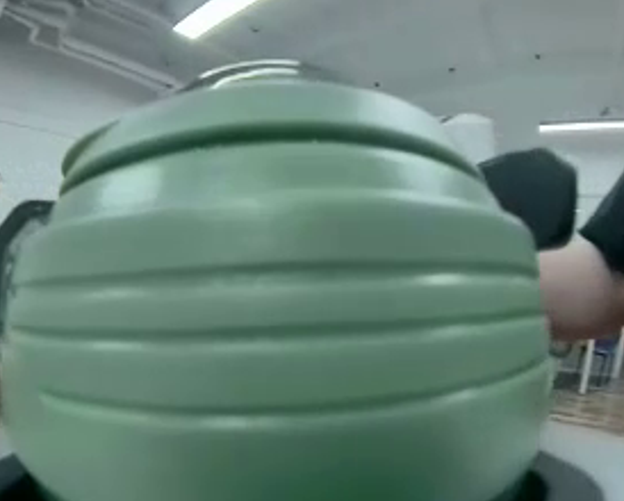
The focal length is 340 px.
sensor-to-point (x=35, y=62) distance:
2.29m
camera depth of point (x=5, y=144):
2.22m
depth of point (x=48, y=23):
1.95m
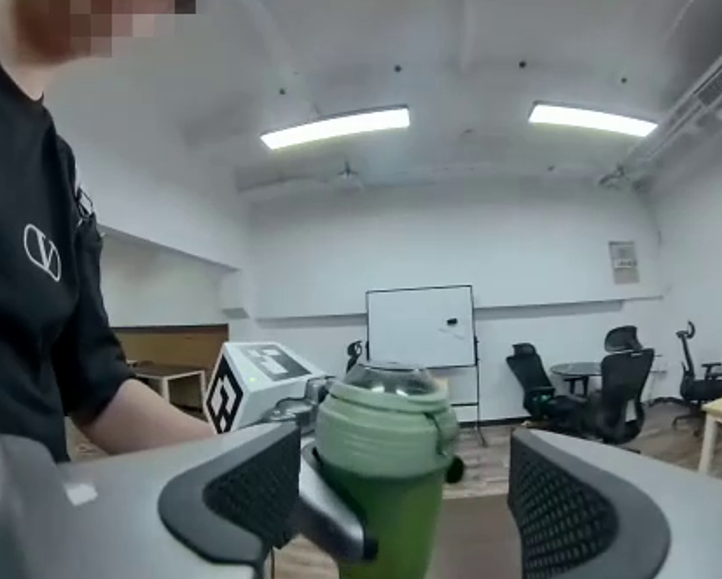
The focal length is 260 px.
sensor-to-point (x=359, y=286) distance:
3.27m
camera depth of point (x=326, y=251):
3.44m
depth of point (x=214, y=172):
3.03m
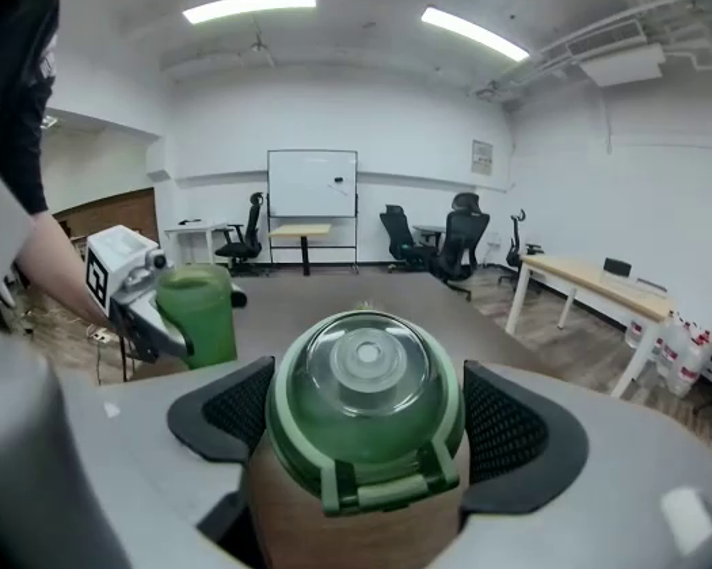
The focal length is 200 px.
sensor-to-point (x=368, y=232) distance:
3.11m
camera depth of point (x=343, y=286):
0.72m
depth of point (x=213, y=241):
2.81m
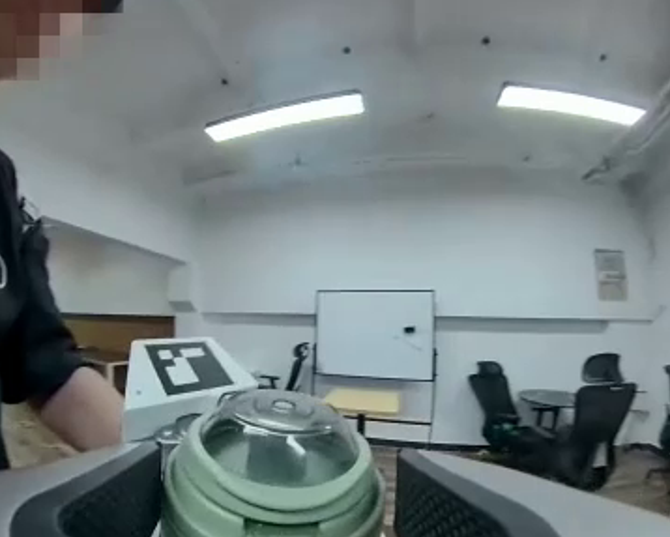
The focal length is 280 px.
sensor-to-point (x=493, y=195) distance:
3.12m
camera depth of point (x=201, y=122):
2.71m
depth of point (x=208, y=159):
3.29m
